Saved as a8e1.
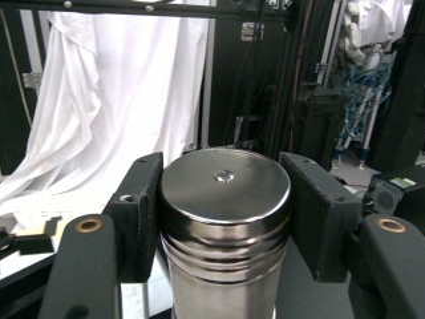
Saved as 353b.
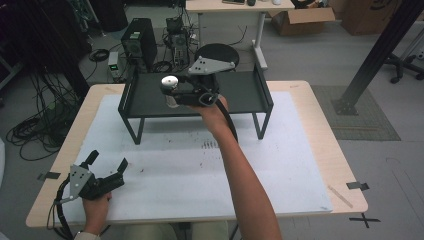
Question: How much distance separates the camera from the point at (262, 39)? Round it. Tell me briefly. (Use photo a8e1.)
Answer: Around 190 centimetres.

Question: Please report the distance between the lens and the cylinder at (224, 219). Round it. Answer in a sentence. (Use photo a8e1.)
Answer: The cylinder at (224, 219) sits about 7 centimetres away.

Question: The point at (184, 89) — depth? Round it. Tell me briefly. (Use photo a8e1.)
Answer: About 170 centimetres from the camera.

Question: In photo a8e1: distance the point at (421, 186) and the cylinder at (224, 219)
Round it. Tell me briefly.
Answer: Somewhere around 164 centimetres.

